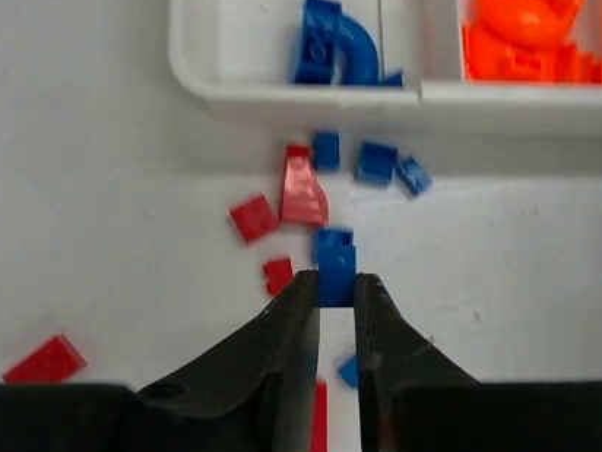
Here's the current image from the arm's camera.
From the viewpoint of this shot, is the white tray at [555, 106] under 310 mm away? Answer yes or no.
Yes.

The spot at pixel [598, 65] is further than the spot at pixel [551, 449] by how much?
Looks like 214 mm.

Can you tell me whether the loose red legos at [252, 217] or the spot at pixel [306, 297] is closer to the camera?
It's the spot at pixel [306, 297].

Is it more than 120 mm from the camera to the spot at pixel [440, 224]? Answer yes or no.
Yes.

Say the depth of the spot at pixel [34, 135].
Approximately 245 mm.

